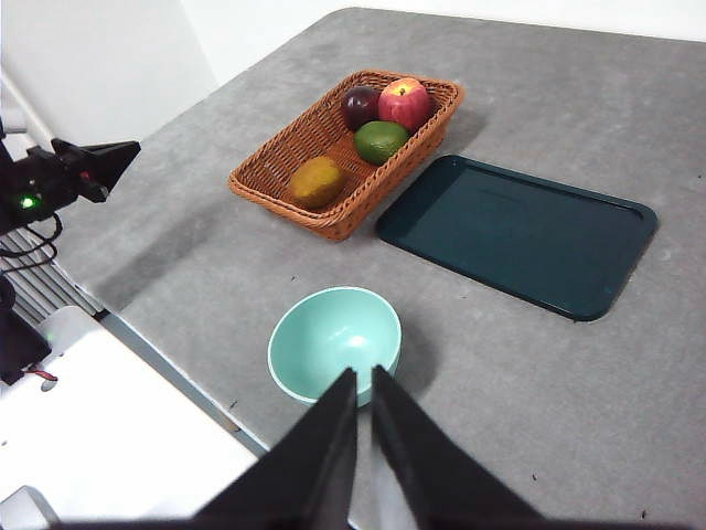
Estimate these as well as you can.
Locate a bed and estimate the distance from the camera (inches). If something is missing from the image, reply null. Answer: null
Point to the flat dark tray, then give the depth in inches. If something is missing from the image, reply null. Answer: [517, 233], 21 inches
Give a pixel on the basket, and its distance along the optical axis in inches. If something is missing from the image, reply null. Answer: [348, 149], 28 inches
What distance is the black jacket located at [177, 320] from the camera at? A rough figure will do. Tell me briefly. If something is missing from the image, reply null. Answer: null
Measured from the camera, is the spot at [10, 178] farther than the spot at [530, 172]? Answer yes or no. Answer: no
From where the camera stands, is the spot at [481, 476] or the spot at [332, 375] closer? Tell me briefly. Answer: The spot at [481, 476] sits closer.
